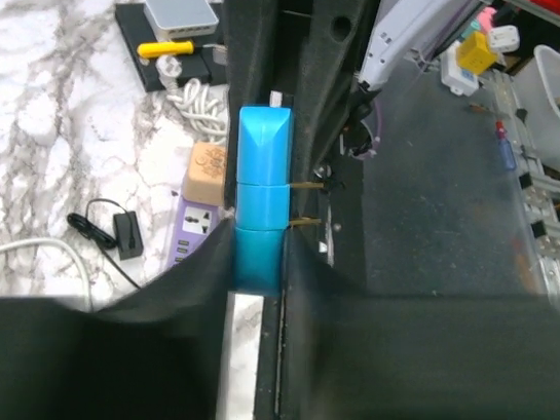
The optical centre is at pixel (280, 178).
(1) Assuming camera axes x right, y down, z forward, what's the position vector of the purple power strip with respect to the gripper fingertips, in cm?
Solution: (-10.0, 3.4, 36.2)
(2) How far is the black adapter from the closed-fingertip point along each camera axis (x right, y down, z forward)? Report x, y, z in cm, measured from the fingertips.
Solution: (-17.5, 3.3, 32.2)
